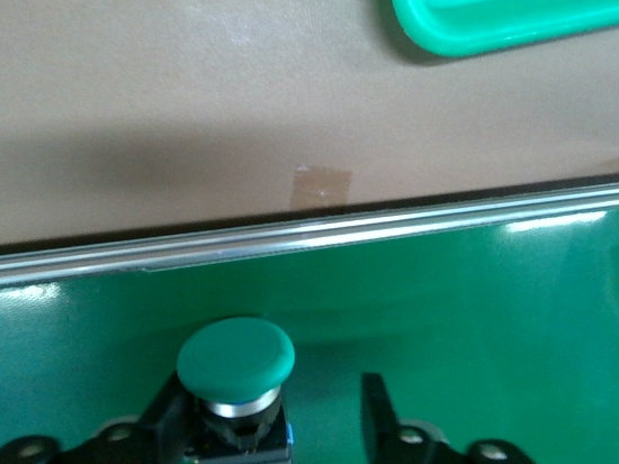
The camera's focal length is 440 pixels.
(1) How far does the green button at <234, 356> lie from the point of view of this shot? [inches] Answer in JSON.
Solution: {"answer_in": 5.7}
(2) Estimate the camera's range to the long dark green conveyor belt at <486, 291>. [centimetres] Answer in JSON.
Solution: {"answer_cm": 17.8}
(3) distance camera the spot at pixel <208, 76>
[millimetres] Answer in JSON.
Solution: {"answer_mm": 197}
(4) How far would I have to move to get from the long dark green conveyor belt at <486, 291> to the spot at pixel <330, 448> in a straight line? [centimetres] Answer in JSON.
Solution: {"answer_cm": 9.5}
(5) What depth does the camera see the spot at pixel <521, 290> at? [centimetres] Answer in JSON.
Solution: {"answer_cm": 18.1}
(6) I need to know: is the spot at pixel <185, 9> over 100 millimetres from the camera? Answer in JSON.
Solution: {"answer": true}
